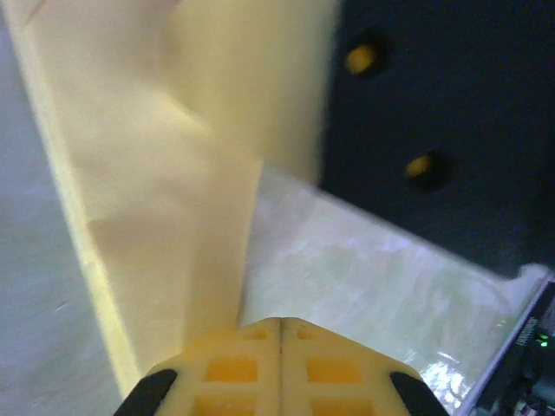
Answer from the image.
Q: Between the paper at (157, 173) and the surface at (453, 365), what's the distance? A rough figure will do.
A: 23 cm
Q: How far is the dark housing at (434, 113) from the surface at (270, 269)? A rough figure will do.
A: 7 cm
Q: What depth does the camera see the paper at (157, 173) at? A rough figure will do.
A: 7 cm
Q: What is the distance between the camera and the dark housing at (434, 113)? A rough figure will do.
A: 4 cm
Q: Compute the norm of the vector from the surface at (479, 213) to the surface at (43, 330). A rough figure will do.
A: 8 cm
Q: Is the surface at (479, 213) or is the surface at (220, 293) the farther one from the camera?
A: The surface at (220, 293)
